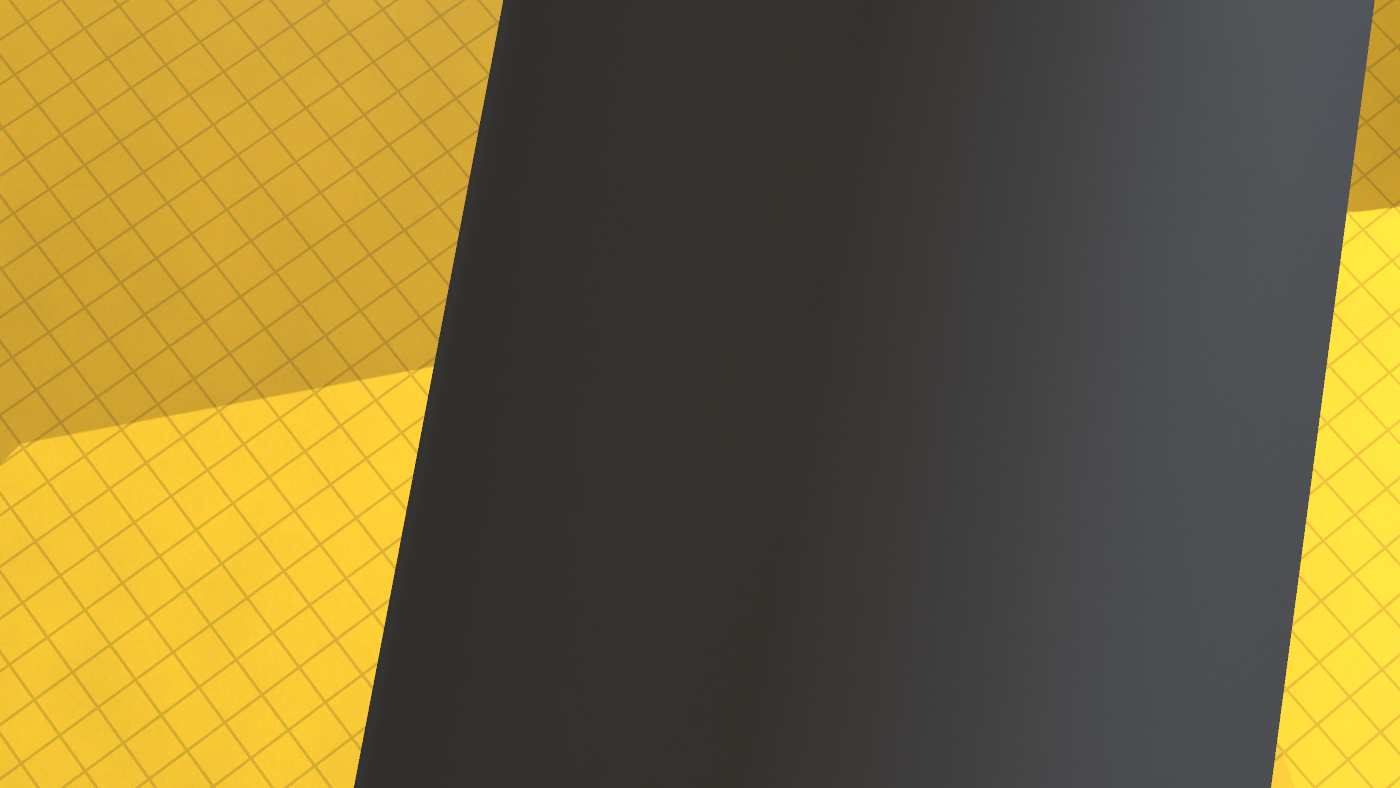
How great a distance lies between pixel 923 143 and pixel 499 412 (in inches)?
1.31

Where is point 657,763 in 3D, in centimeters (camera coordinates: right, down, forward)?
(-0.3, 2.2, 13.8)

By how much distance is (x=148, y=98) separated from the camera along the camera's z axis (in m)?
0.510

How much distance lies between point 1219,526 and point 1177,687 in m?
0.011

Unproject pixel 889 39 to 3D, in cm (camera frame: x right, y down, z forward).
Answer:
(1.2, -2.2, 14.3)

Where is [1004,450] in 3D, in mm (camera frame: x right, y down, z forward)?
(18, 3, 140)

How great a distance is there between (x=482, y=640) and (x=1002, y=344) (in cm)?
3.8

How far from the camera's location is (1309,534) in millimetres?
485

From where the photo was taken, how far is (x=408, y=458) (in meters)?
0.486

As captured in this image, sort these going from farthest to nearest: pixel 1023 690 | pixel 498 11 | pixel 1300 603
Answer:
pixel 498 11 → pixel 1300 603 → pixel 1023 690

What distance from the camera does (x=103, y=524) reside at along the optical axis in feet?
1.574

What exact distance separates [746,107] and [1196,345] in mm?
32

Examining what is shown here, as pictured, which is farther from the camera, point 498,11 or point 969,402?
point 498,11

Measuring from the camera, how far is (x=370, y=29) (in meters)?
0.516

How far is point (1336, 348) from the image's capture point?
498mm

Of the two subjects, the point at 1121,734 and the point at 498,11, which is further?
the point at 498,11

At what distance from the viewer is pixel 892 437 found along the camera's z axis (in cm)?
14.0

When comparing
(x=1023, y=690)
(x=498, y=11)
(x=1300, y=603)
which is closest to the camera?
(x=1023, y=690)

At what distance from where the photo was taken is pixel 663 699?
5.48 inches

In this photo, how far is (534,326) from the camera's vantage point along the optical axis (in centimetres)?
15.1

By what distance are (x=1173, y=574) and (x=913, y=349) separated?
0.072ft
